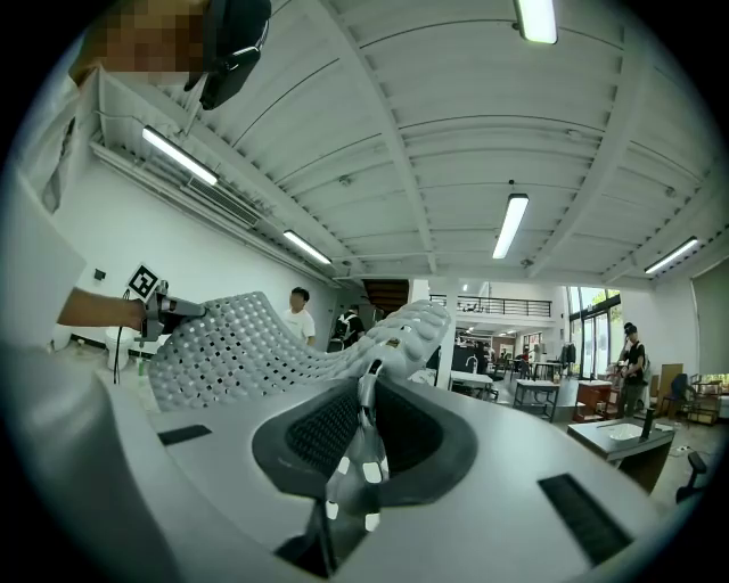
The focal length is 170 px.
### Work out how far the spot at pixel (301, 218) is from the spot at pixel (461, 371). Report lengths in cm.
385 centimeters

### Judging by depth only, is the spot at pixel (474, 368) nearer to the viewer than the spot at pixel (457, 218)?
no

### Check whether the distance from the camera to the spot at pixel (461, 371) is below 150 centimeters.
no

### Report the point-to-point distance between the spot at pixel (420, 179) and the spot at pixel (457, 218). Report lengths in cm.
80 centimeters

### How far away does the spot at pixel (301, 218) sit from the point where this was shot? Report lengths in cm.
243 centimeters

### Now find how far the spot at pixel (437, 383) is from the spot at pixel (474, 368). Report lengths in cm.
73 centimeters

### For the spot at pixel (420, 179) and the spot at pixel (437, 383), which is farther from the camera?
the spot at pixel (437, 383)

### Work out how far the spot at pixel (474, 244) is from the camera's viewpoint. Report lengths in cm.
253 centimeters

